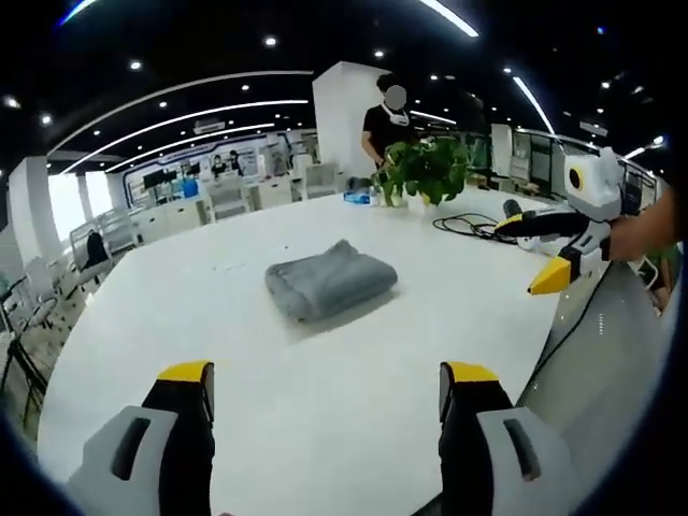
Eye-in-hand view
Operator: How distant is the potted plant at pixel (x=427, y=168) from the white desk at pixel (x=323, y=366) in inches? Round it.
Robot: 28
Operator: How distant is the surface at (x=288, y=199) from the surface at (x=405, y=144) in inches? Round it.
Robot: 88
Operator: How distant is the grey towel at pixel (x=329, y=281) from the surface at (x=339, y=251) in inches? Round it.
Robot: 5
